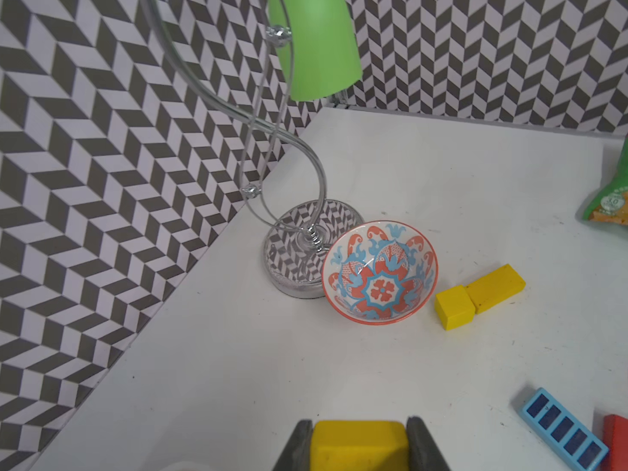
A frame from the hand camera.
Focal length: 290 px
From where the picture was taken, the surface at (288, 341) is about 33.4 cm away.
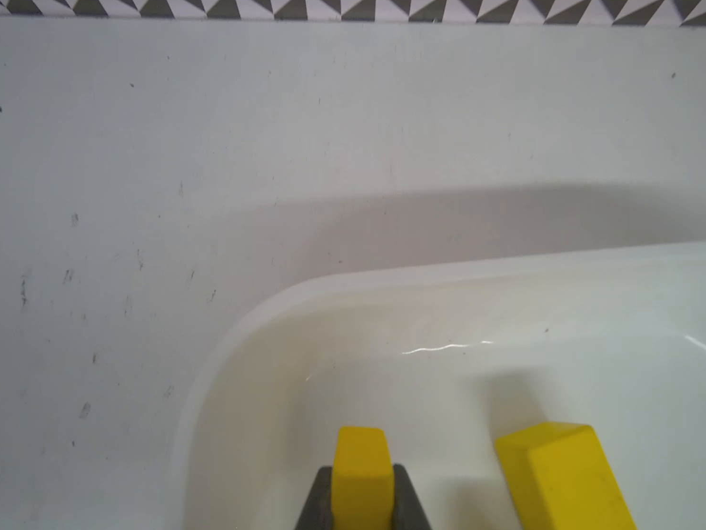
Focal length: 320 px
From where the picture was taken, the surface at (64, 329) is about 15.3 cm away.
